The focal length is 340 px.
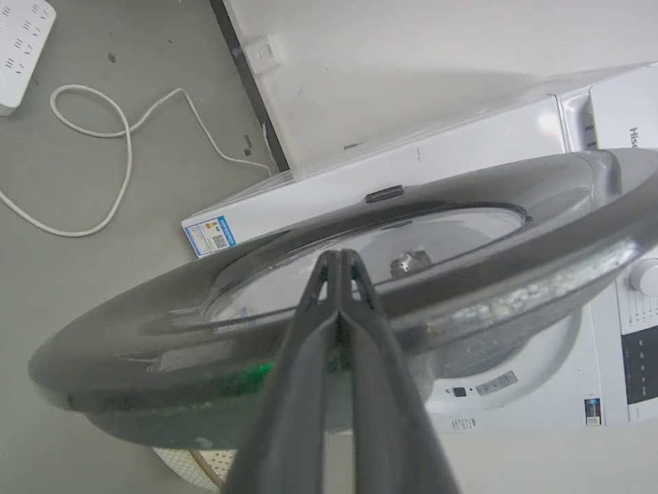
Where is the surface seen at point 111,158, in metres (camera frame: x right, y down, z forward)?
(-0.414, -0.169, 0.642)

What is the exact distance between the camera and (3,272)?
470 mm

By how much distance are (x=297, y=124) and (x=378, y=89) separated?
0.29 metres

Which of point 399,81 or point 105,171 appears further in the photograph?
point 399,81

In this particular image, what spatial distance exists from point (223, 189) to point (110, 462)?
61.5cm

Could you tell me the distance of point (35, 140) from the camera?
535 millimetres

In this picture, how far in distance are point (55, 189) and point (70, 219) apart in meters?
0.05

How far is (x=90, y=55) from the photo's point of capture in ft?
2.11

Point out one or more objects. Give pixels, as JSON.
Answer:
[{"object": "washing machine door", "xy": [524, 205]}]

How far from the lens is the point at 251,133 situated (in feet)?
3.48

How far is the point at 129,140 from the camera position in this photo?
2.233 ft

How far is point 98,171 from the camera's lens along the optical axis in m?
0.61

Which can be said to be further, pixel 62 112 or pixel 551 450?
pixel 551 450

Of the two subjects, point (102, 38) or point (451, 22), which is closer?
point (102, 38)

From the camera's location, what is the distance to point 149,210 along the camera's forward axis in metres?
0.69

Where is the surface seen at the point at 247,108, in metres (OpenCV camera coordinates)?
(-0.262, -0.444, 1.068)

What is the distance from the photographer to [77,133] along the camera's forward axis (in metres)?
0.59

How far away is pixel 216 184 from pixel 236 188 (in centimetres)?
7.6
